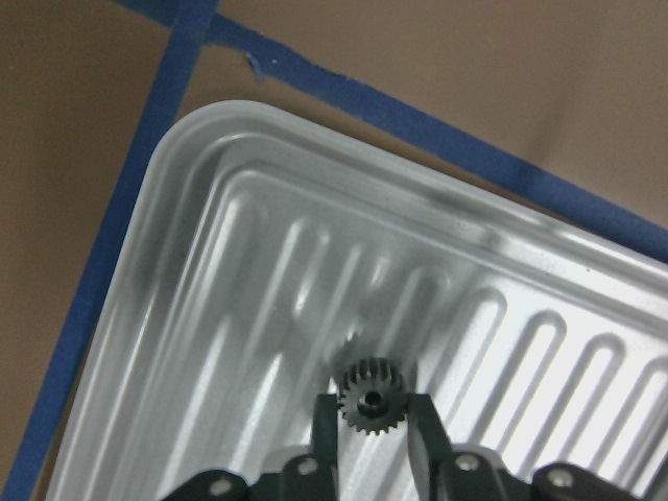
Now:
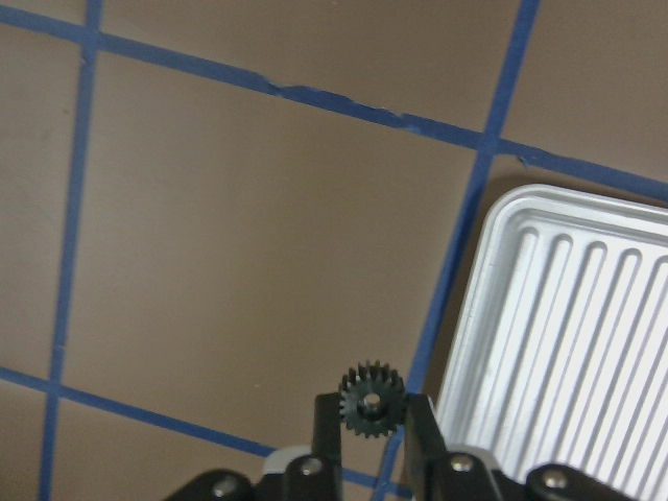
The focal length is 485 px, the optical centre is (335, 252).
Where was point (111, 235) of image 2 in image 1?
out of view
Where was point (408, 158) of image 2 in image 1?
[45, 21]
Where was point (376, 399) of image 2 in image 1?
moved
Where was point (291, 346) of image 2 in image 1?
out of view
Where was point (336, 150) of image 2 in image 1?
out of view
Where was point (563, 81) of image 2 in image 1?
out of view
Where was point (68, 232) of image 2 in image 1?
out of view
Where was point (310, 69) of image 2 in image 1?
out of view
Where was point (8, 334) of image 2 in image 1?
out of view
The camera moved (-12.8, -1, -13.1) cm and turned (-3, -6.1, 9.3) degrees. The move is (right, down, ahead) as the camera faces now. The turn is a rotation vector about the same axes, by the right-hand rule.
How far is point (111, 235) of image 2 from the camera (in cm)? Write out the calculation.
Match in image 1: out of view, so can't triangulate
Depth ≈ 31.5 cm
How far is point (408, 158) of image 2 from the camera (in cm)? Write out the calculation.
Match in image 1: (45, 21)
Lens distortion: small
Without the rotation = (45, 21) rotated by (3, 6.1, -9.3) degrees = (72, 49)
Shift in x = 72 - 408 = -336 px
Pixels from centre = 72 - 335 = -263 px
Depth = (focal length * move right - pixels from centre * move ahead) / shift = (485 * (-12.8) - (-263) * (-13.1)) / (-336) = (-6208 - 3445.3) / (-336) = -9653.3 / (-336) = 28.7 cm
